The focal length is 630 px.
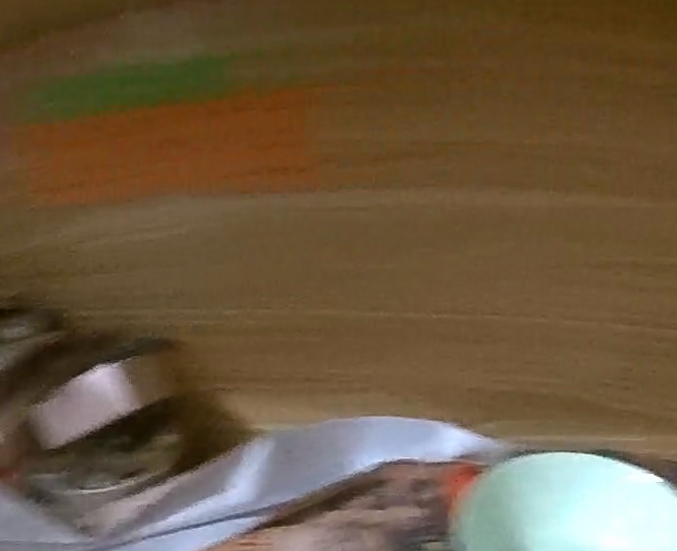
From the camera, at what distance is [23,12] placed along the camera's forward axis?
286mm

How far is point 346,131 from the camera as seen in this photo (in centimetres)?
37.3

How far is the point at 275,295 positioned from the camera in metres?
0.414

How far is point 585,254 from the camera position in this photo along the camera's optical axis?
1.229 feet

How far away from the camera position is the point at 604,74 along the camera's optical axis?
33.7cm

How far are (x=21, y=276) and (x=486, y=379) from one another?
1.132ft

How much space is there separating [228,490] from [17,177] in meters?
0.268

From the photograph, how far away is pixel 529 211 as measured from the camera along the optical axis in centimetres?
37.3

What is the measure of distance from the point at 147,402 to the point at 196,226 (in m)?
0.120

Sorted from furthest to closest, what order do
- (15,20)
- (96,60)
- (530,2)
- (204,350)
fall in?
(204,350) → (96,60) → (530,2) → (15,20)

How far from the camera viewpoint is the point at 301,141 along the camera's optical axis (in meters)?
0.379

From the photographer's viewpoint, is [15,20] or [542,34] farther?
[542,34]

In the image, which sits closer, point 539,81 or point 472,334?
point 539,81

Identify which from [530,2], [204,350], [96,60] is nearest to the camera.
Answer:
[530,2]

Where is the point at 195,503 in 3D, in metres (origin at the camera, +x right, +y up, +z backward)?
(-0.089, -0.143, -0.370)

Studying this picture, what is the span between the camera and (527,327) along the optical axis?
0.395 m

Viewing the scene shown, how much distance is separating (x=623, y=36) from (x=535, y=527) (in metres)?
0.296

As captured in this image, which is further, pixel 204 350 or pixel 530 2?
pixel 204 350

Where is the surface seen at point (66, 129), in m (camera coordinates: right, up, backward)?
(-0.178, 0.106, -0.392)

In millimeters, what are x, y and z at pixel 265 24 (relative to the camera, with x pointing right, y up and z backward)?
(-38, 152, -357)

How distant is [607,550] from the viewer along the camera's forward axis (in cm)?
33.1

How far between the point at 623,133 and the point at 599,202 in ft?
0.151

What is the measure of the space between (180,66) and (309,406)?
0.245m
